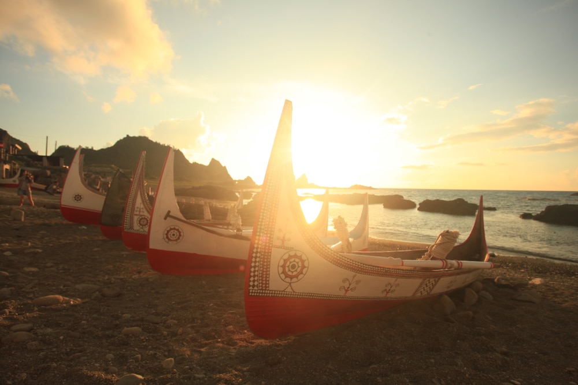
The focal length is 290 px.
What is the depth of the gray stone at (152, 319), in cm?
512.5
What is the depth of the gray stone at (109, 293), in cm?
607.0
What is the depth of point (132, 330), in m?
4.57
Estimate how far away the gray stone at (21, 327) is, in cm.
419.5
